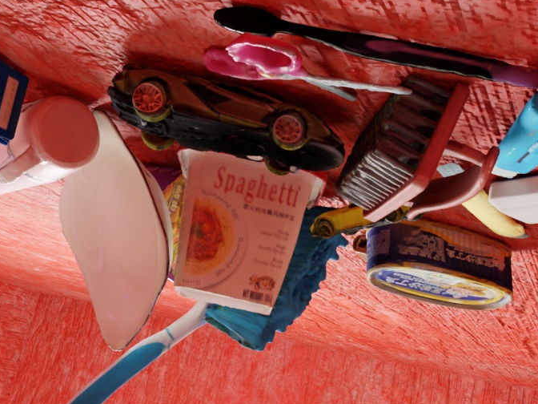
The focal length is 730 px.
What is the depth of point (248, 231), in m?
0.521
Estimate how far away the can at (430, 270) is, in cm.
68.9
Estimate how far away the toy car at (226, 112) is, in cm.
47.6
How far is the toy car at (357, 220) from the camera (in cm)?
59.8
